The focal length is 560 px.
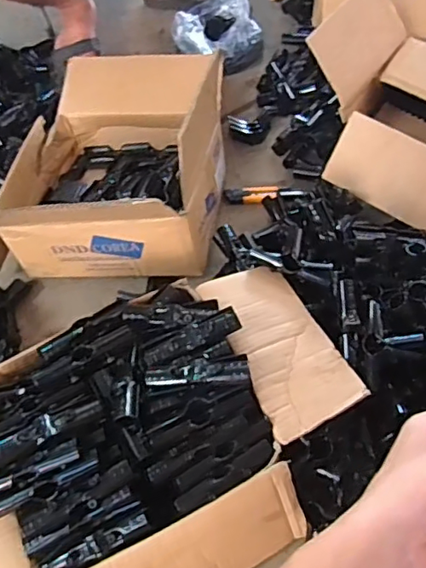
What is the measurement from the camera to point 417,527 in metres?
0.300

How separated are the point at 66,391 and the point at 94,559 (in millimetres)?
200

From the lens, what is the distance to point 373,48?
3.385ft

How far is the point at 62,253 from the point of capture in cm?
93.7

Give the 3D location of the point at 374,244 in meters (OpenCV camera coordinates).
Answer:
(0.247, -0.060, 0.827)

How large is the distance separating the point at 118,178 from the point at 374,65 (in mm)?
533

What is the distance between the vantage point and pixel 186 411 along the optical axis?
0.700 metres

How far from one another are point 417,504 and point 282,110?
1.019 meters

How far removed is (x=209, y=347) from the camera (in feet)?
2.440

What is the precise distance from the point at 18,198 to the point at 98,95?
27.0cm

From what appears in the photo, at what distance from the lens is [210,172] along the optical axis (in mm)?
952

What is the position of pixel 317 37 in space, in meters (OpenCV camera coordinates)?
(0.177, -0.417, 0.917)

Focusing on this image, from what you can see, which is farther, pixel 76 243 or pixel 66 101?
pixel 66 101

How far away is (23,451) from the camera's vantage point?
67.3 centimetres

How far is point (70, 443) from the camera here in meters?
0.684

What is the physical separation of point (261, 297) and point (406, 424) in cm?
46.4

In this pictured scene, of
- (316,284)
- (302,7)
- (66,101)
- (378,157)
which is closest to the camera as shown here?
(316,284)

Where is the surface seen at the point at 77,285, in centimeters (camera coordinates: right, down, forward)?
(-24.1, 0.2, 104.2)

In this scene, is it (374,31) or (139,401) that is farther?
(374,31)

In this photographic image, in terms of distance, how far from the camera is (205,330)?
0.742m

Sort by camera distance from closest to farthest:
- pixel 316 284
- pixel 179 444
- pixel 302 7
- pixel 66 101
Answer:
pixel 179 444, pixel 316 284, pixel 66 101, pixel 302 7

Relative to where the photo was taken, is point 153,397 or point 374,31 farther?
point 374,31

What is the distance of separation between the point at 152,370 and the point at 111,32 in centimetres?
102.0
